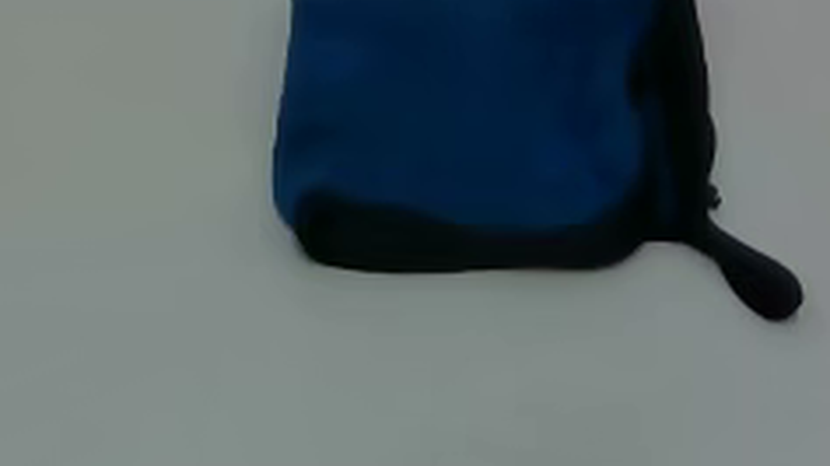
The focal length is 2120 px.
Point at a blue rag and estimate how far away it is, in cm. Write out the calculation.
Position in the image: (481, 117)
Edge pixels: (286, 86), (717, 139)
Apparent span = sqrt((717 - 286)**2 + (139 - 86)**2) = 434 px
True span ~ 12.5 cm
Distance = focal length * true span / apparent span = 2120 * 12.5 / 434 = 61.1 cm
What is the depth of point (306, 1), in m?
0.65
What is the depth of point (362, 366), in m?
0.58
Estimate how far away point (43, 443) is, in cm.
57.2
